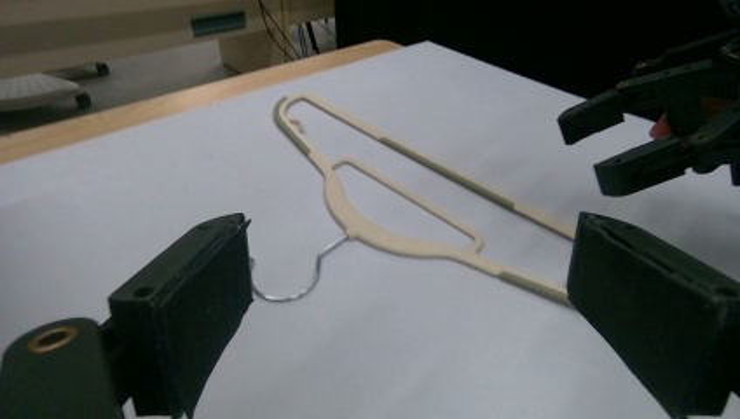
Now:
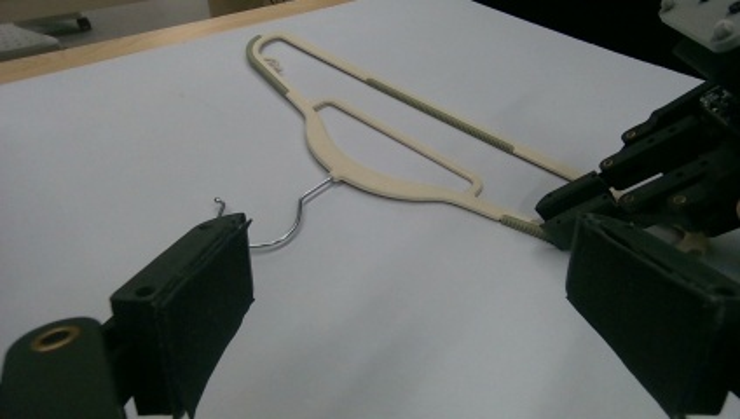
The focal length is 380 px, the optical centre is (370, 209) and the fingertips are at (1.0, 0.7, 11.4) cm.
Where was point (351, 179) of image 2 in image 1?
[364, 237]
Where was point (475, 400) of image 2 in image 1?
out of view
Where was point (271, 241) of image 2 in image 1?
[290, 294]
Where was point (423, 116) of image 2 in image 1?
[431, 173]
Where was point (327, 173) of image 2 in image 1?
[343, 231]
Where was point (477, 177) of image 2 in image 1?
[478, 233]
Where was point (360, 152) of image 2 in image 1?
[373, 210]
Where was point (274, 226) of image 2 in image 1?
[294, 279]
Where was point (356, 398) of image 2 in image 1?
out of view
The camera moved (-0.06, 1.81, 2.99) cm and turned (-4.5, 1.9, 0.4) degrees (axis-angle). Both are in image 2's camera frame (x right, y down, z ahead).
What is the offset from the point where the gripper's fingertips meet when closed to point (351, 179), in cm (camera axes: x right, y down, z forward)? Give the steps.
Match in image 1: (364, 237)
Lens distortion: small
Corrected for the turn = (364, 237) rotated by (4.5, -1.9, -0.4) degrees = (352, 207)
Parallax in y = 207 - 179 = 28 px
Pixels from centre = 207 - 209 = -2 px
Depth = (focal length × move down - pixels from centre × move ahead) / parallax = (380 × 1.81 - (-2) × 2.99) / 28 = (687.8 - (-5.98)) / 28 = 693.78 / 28 = 24.8 cm
Right of the camera = (x - centre x) × depth / focal length = (351 - 370) × 24.8 / 380 = -1.2 cm
Down from the camera = (y - centre y) × depth / focal length = (179 - 209) × 24.8 / 380 = -2.0 cm
From the fingertips = (right, down, depth) - fingertips = (-1.2, -2.0, 24.8) - (1.0, 0.7, 11.4) = (-2.2, -2.7, 13.4) cm
Is that point where the fingertips would close? no
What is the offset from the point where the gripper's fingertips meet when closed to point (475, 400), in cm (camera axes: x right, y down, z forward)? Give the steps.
Match in image 1: out of view, so can't triangulate
Estimated depth ≈ 16.3 cm
Right of the camera = (x - centre x) × depth / focal length = (475 - 370) × 16.3 / 380 = 4.5 cm
Down from the camera = (y - centre y) × depth / focal length = (400 - 209) × 16.3 / 380 = 8.2 cm
From the fingertips = (right, down, depth) - fingertips = (4.5, 8.2, 16.3) - (1.0, 0.7, 11.4) = (3.5, 7.5, 4.9) cm
Is that point where the fingertips would close? no
